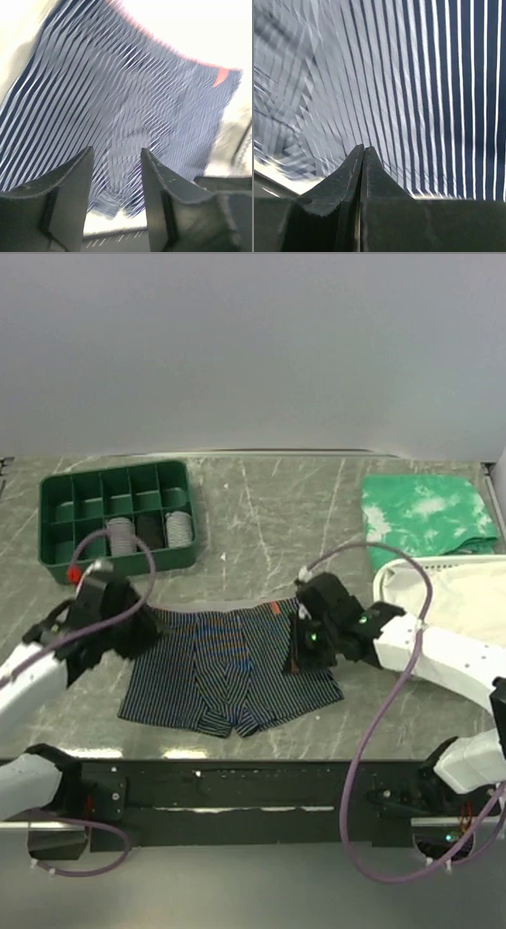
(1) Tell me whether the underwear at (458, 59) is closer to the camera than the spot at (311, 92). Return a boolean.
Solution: true
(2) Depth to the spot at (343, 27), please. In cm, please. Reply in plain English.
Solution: I'd say 16.7 cm.
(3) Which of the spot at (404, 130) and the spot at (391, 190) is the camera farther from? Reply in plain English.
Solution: The spot at (404, 130) is further.
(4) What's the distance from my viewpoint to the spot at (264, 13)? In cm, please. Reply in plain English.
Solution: 18.5 cm from the camera.
